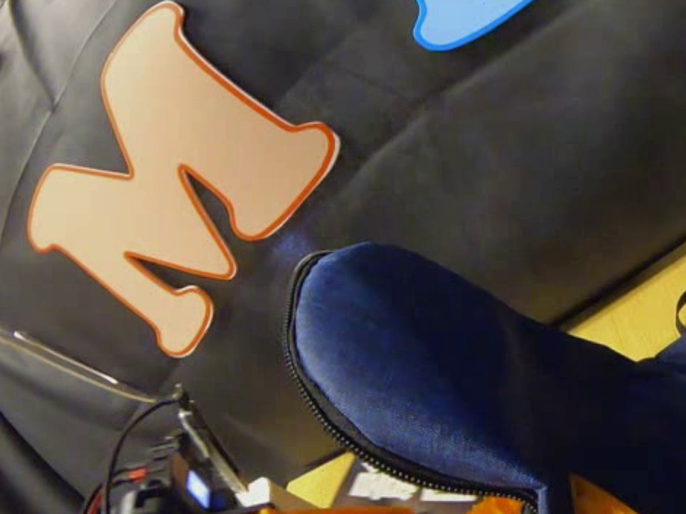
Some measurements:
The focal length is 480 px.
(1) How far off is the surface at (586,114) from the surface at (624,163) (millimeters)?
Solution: About 66 mm
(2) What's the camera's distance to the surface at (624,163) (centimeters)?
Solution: About 35.7 cm
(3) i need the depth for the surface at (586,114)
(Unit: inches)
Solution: About 13.6 in
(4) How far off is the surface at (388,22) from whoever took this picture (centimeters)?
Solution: About 36.2 cm
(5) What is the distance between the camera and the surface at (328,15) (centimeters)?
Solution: About 37.3 cm
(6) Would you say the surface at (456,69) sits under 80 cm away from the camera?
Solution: Yes
